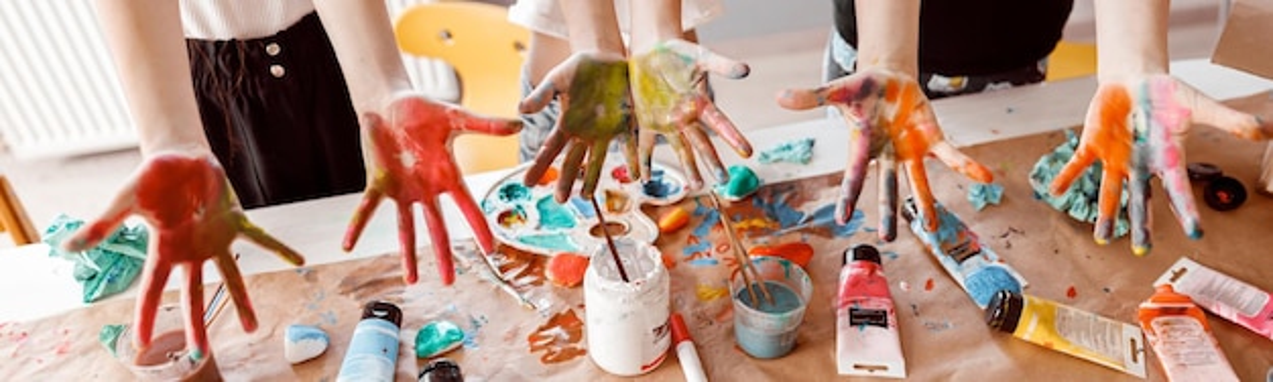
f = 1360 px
The range from the camera to the paintbrush at [741, 255] is 1.2 m.
The range from the camera to the tube of paint at [964, 257] is 1.3 m.
The range from the camera to the paint palette is 1.4 m.
